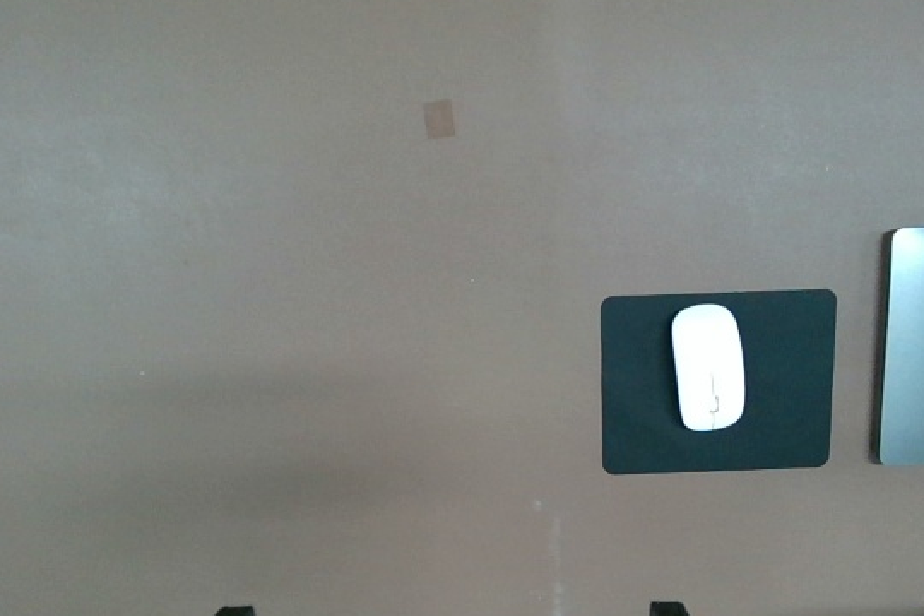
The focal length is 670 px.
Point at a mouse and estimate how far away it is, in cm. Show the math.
Location: (707, 349)
Endpoints: (703, 303), (715, 429)
Apparent size = √((715 - 703)² + (429 - 303)²) = 127 px
True size ≈ 11.2 cm
Distance from the camera = focal length × true size / apparent size = 670 × 11.2 / 127 = 59.1 cm
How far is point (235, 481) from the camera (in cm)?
61.1
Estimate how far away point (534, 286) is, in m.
0.579
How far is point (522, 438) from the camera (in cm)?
60.3
